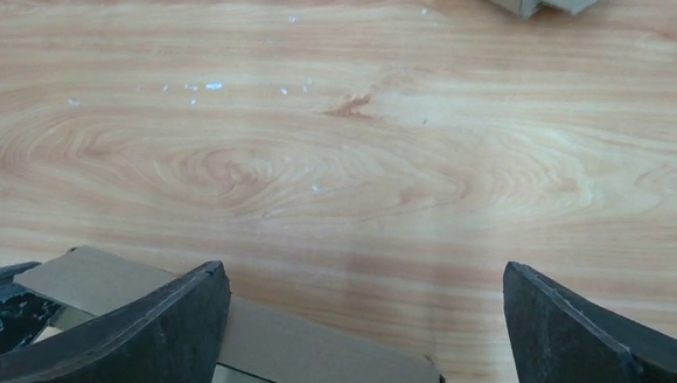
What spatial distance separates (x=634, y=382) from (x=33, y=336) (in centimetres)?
16.6

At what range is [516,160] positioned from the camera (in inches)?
9.25

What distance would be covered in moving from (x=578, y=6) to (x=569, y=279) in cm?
12.1

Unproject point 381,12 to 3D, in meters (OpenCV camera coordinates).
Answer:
(0.022, -0.092, 0.263)

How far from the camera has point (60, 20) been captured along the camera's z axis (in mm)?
293

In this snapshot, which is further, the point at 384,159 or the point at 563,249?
the point at 384,159

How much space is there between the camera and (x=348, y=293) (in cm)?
23.4

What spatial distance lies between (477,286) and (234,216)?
0.123 m

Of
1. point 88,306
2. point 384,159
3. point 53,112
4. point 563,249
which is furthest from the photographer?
point 53,112

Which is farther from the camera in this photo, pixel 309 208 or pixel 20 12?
pixel 20 12

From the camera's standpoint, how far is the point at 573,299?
0.354ft

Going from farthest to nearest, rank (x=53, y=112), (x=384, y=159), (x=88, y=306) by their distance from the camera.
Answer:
(x=53, y=112) > (x=384, y=159) > (x=88, y=306)

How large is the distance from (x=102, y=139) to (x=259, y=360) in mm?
182

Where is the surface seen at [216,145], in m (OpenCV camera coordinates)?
(-0.062, -0.023, 0.261)

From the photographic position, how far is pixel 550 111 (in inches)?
9.35

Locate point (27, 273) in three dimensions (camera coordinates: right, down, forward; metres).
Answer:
(-0.096, 0.026, 0.158)

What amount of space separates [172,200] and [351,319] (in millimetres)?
109

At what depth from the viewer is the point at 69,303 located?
0.150 m

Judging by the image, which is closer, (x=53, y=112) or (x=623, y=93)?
(x=623, y=93)

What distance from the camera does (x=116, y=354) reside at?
0.086 meters

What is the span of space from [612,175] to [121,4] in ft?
0.893

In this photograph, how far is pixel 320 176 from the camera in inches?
9.79

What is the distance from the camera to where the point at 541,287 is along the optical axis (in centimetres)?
11.6
